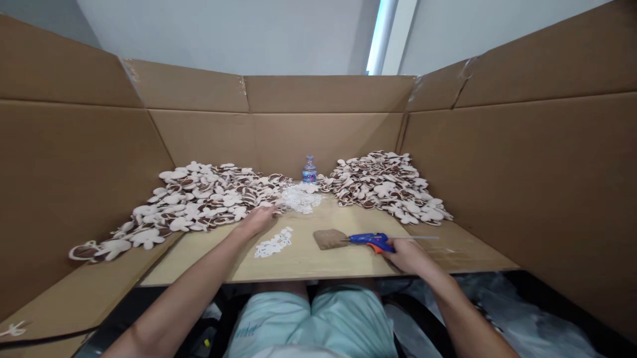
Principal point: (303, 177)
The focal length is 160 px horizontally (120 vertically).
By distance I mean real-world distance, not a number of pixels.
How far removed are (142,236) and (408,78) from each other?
1.14 m

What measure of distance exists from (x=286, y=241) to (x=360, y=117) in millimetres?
746

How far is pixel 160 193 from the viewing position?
0.56m

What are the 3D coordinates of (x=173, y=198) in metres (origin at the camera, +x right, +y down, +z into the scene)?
(-0.458, 0.100, 0.550)

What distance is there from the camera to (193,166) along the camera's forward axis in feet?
2.22

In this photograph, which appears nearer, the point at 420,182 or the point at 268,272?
the point at 268,272

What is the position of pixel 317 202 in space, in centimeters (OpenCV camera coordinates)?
(5.2, 13.0, 62.1)

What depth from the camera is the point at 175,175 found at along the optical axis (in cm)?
60.5

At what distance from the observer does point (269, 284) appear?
43.8cm

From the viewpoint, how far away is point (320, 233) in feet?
1.48

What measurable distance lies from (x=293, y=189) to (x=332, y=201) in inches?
7.54

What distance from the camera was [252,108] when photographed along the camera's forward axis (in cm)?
69.8

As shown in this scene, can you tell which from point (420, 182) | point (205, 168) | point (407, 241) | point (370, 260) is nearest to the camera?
point (407, 241)

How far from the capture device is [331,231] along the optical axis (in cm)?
45.3

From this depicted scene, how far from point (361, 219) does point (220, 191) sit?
56.2 centimetres

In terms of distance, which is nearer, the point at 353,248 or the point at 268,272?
the point at 268,272

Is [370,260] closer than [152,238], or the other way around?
[370,260]

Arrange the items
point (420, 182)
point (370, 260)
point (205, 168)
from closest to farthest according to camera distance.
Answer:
point (370, 260) → point (420, 182) → point (205, 168)

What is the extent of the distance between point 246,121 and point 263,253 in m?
0.69

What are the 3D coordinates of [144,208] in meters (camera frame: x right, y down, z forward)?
(-0.491, 0.129, 0.480)

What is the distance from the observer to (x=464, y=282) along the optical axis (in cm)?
61.8

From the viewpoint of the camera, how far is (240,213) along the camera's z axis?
20.69 inches

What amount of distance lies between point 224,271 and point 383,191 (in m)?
0.56
